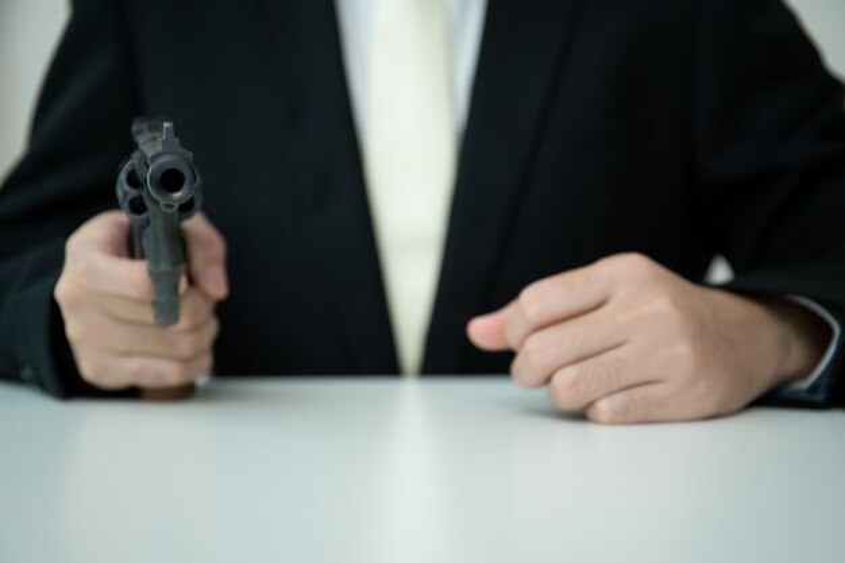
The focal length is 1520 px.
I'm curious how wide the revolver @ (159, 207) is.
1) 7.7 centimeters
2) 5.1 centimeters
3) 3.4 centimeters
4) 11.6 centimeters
3) 3.4 centimeters
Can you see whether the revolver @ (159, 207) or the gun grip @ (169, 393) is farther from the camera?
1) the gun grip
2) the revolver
1) the gun grip
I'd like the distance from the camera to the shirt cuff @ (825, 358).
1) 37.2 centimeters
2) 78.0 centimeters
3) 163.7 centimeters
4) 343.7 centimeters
2) 78.0 centimeters
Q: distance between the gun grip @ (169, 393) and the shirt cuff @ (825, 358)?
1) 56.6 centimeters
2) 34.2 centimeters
2) 34.2 centimeters
